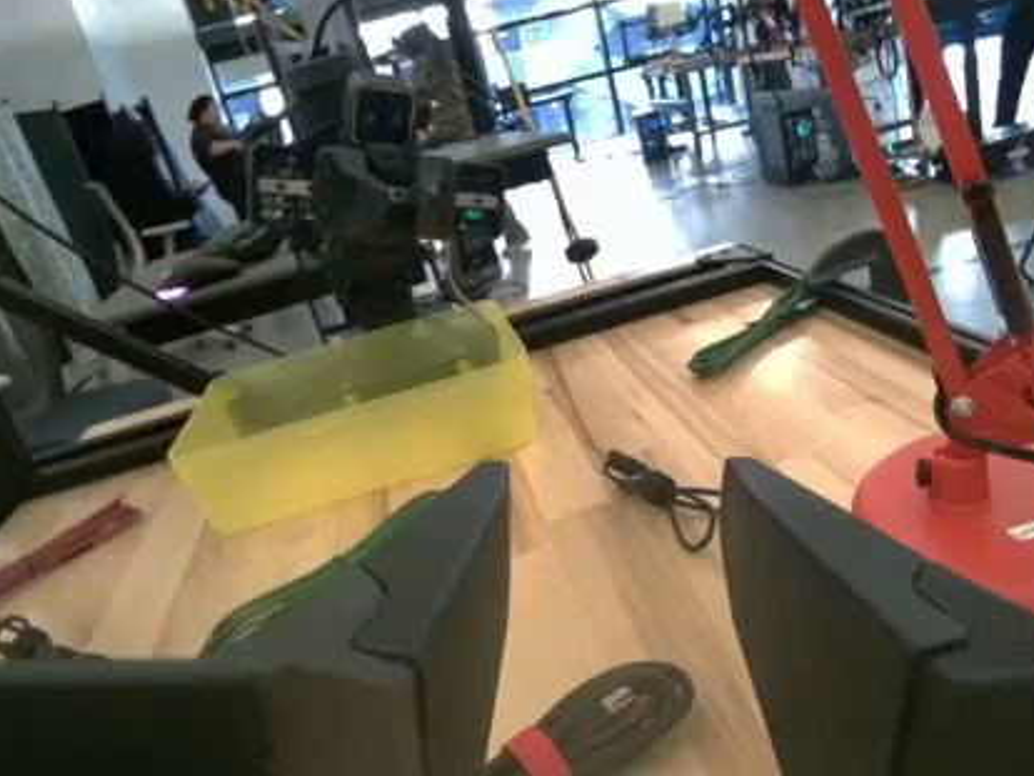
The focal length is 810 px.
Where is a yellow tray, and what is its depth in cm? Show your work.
Position in the image: (388, 407)
Edge pixels: (175, 470), (527, 365)
Apparent size = √((527 - 175)² + (470 - 365)²) = 367 px
True size ≈ 24.3 cm
Depth = focal length × true size / apparent size = 810 × 24.3 / 367 = 53.6 cm
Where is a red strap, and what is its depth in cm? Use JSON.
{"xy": [533, 747], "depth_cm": 28.4}
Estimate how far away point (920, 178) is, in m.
4.201
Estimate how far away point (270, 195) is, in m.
0.559
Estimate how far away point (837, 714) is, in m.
0.074
